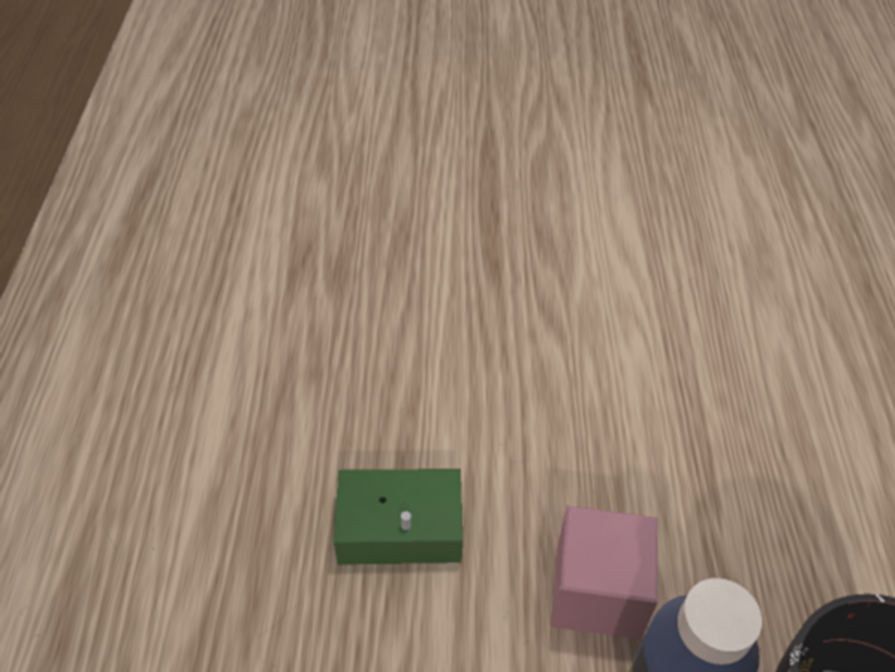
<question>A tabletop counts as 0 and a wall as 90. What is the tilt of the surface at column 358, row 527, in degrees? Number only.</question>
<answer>0</answer>
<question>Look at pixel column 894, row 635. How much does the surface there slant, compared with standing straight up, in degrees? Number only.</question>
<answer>4</answer>
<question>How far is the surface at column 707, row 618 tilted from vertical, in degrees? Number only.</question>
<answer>90</answer>
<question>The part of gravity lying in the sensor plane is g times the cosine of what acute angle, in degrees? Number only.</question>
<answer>49</answer>
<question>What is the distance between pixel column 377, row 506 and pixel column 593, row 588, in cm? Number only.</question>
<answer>11.8</answer>
